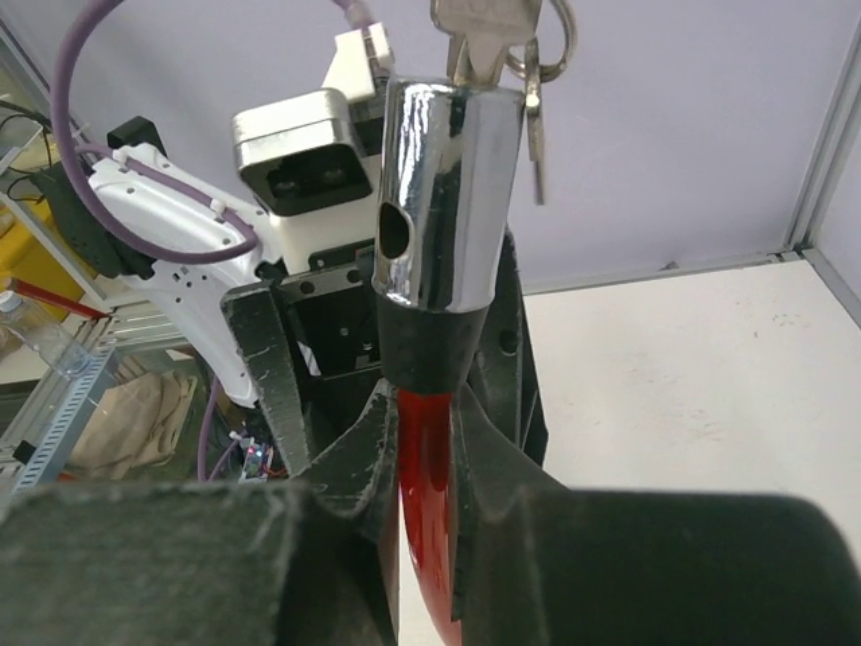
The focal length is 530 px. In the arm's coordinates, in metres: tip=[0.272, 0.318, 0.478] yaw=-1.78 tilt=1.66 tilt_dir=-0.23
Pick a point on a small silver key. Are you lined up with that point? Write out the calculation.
Small silver key: at (482, 27)
Spot straight below the gripper: (427, 388)
Error right in the picture ≈ 0.028 m
Error up in the picture ≈ 0.015 m
Picture right, in the arm's axes = (cos(yaw), sin(yaw)) = (cos(-1.78), sin(-1.78)) = (-0.208, -0.978)
Picture up, in the arm's axes = (-sin(yaw), cos(yaw)) = (0.978, -0.208)
Move = error right · picture right + error up · picture up = 0.028 · (-0.208, -0.978) + 0.015 · (0.978, -0.208) = (0.009, -0.031) m
Goal = tip + move = (0.272, 0.318) + (0.009, -0.031) = (0.281, 0.287) m
Length of the move = √(0.009² + (-0.031)²) = 0.032 m
Lined up (within 0.02 m)? 0.032 ≥ 0.02, so no
